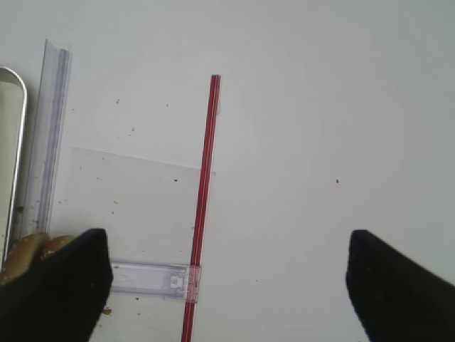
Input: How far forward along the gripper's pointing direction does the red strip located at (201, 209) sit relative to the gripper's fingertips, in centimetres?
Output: 24.0 cm.
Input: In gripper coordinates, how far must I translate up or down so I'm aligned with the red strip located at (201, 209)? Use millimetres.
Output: 119 mm down.
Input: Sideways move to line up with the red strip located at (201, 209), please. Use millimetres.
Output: 29 mm left.
